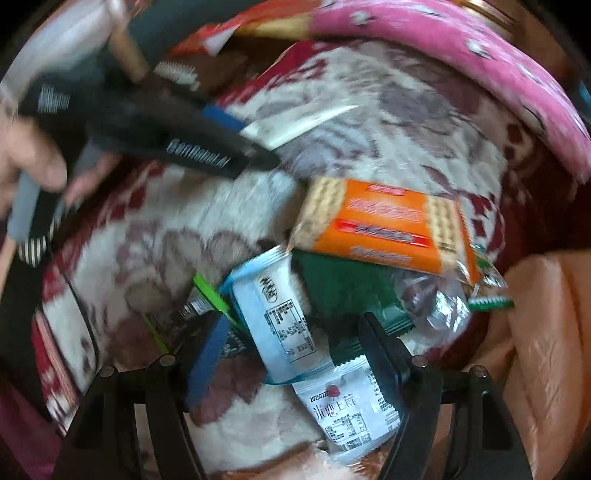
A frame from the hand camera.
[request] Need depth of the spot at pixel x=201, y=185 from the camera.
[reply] About 17.9 centimetres
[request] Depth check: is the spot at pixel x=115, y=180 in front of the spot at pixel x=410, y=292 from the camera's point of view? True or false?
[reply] False
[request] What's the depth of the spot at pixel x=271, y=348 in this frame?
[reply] About 11.6 centimetres
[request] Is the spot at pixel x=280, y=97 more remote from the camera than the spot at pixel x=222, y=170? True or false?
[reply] True
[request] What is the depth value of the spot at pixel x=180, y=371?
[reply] About 6.8 centimetres
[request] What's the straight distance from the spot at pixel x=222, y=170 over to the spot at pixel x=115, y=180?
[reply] About 21.8 centimetres
